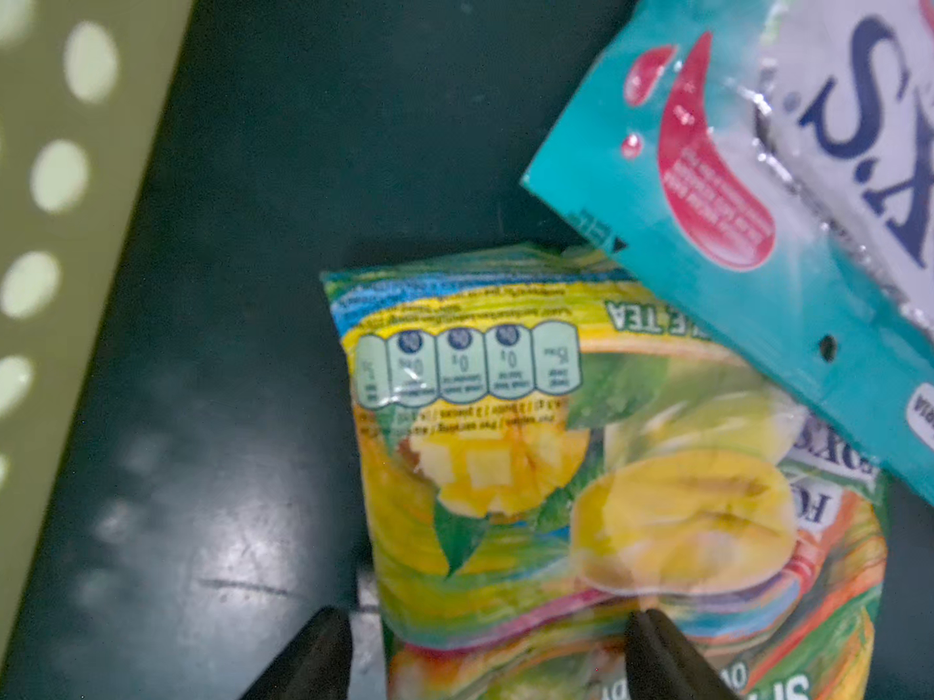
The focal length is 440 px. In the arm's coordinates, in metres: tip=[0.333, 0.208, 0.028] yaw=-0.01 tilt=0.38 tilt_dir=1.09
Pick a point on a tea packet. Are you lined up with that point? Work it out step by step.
Tea packet: at (587, 490)
Spot straight below the gripper: (484, 635)
Error right in the image: about 0.019 m
Error up in the image: about 0.032 m
Image right, in the arm's axes = (cos(yaw), sin(yaw)) = (cos(-0.01), sin(-0.01)) = (1.000, -0.010)
Image up, in the arm's axes = (-sin(yaw), cos(yaw)) = (0.010, 1.000)
Move = error right * image right + error up * image up = 0.019 * (1.000, -0.010) + 0.032 * (0.010, 1.000) = (0.019, 0.032) m
Goal = tip + move = (0.333, 0.208) + (0.019, 0.032) = (0.352, 0.240) m
Distance to move = sqrt(0.019^2 + 0.032^2) = 0.037 m
Lined up (within 0.02 m)? 0.037 >= 0.02, so no
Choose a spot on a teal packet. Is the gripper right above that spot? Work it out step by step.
Teal packet: at (825, 204)
Spot straight below the gripper: (484, 635)
Error right in the image: about 0.059 m
Error up in the image: about 0.083 m
Image right, in the arm's axes = (cos(yaw), sin(yaw)) = (cos(-0.01), sin(-0.01)) = (1.000, -0.010)
Image up, in the arm's axes = (-sin(yaw), cos(yaw)) = (0.010, 1.000)
Move = error right * image right + error up * image up = 0.059 * (1.000, -0.010) + 0.083 * (0.010, 1.000) = (0.060, 0.082) m
Goal = tip + move = (0.333, 0.208) + (0.060, 0.082) = (0.393, 0.290) m
Distance to move = sqrt(0.060^2 + 0.082^2) = 0.102 m
Lined up (within 0.02 m)? 0.102 >= 0.02, so no
